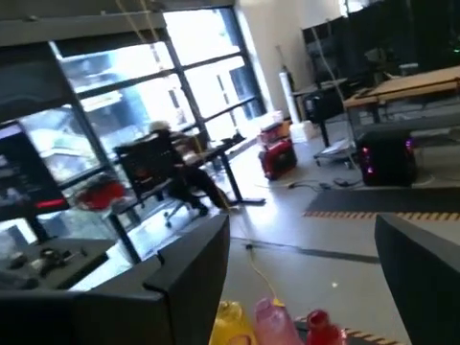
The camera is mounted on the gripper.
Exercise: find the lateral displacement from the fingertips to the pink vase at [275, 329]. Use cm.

left: 1.0 centimetres

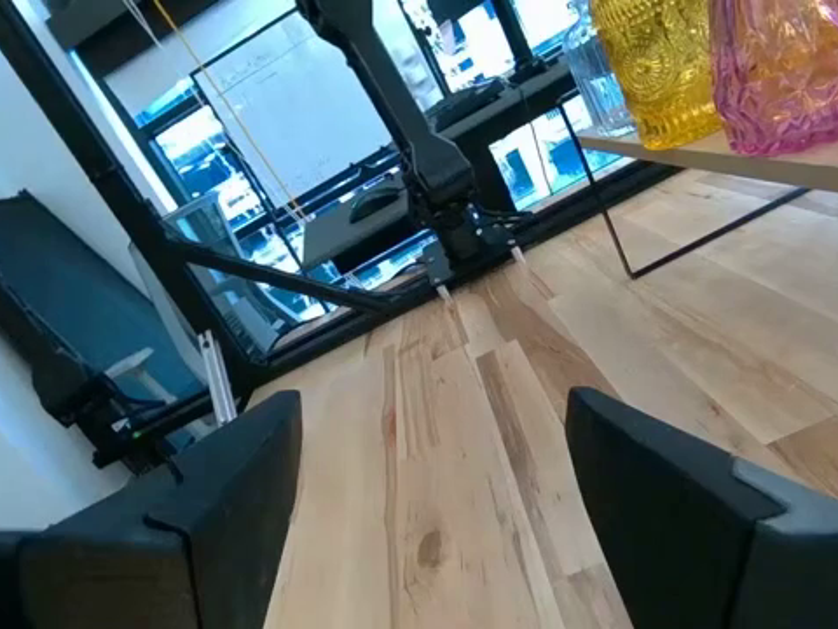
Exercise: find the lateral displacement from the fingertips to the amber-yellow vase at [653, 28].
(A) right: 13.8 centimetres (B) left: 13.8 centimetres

A

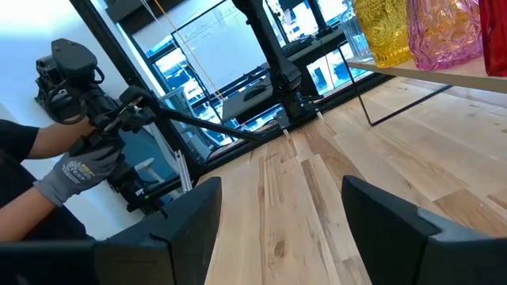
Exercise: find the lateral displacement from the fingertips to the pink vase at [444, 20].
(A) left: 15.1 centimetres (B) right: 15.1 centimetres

B

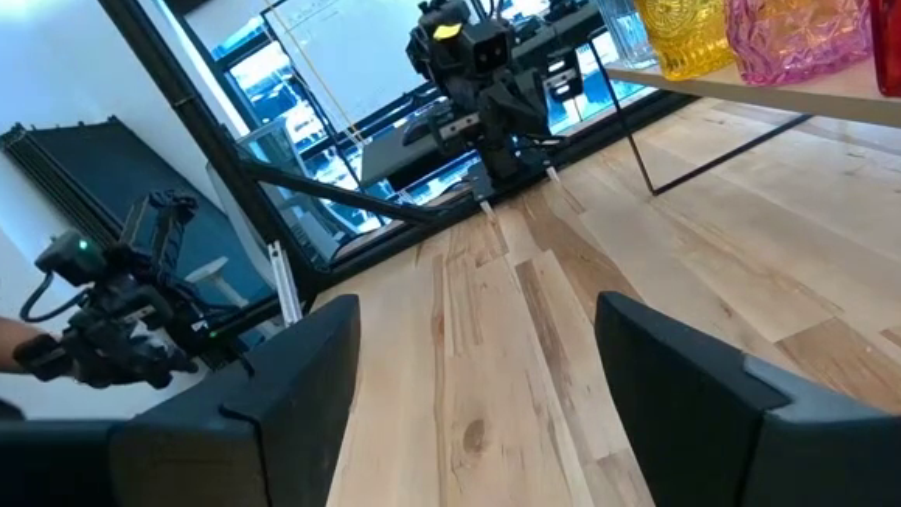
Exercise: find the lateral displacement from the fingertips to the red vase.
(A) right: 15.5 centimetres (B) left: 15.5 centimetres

A

